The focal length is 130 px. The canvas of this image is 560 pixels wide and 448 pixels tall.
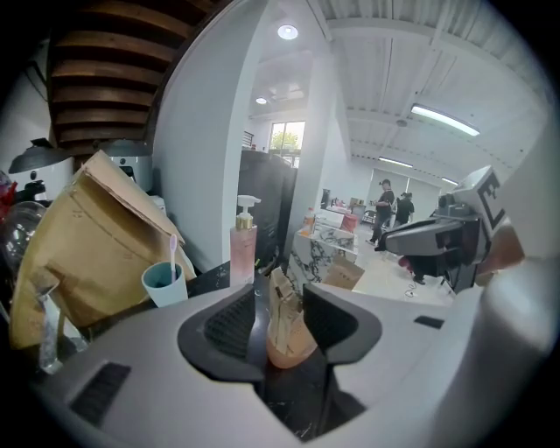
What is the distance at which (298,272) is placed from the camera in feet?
3.322

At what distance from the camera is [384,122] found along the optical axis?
1.841 meters

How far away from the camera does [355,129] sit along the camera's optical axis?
2.915 m

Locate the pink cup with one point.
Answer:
(288, 346)

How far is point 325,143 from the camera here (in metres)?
1.086

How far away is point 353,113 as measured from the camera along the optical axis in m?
2.118

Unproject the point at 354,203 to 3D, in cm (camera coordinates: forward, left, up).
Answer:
(513.9, -323.1, 75.1)

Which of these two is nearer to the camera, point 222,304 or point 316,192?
point 222,304

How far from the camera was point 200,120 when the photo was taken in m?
0.609

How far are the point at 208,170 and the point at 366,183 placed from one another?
5.854 meters

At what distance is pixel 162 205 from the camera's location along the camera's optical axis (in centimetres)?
67.3

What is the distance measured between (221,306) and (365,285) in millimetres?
2427

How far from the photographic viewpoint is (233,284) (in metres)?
0.327

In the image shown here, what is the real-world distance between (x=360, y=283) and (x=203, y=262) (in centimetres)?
221.3

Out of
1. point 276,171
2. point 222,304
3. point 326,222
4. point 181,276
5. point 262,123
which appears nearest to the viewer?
point 222,304

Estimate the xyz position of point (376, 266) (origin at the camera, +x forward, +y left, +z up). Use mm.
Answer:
(2282, -2020, -941)

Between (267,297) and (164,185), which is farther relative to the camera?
(164,185)

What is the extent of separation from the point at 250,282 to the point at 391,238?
0.345 meters
